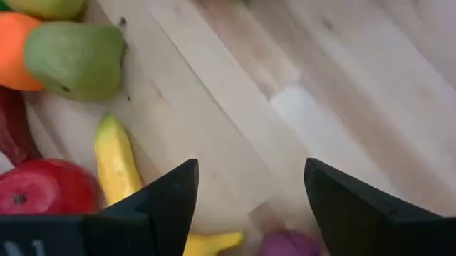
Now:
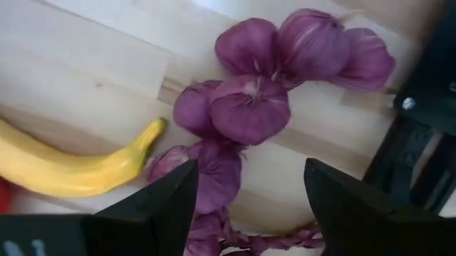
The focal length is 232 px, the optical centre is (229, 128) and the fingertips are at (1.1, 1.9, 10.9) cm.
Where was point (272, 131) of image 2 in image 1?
out of view
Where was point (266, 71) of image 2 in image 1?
out of view
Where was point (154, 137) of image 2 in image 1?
[231, 246]
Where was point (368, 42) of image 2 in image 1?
out of view
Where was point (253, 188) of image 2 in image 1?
out of view
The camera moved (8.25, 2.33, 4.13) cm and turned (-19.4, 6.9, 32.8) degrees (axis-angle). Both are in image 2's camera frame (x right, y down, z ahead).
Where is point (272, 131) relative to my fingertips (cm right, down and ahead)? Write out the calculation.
In image 1: out of view, so can't triangulate
Depth: about 14.3 cm
Right of the camera = (x - centre x) * depth / focal length = (272 - 229) * 14.3 / 232 = 2.7 cm
Down from the camera = (y - centre y) * depth / focal length = (131 - 128) * 14.3 / 232 = 0.2 cm
Offset = (right, down, depth) - fingertips = (2.7, 0.2, 14.3) - (1.1, 1.9, 10.9) = (1.6, -1.7, 3.4) cm
Between the fingers? no
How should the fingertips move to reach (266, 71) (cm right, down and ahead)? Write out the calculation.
In image 1: out of view, so can't triangulate
Depth: about 15.9 cm
Right of the camera = (x - centre x) * depth / focal length = (266 - 229) * 15.9 / 232 = 2.5 cm
Down from the camera = (y - centre y) * depth / focal length = (71 - 128) * 15.9 / 232 = -3.9 cm
Offset = (right, down, depth) - fingertips = (2.5, -3.9, 15.9) - (1.1, 1.9, 10.9) = (1.4, -5.8, 5.0) cm
Between the fingers? no
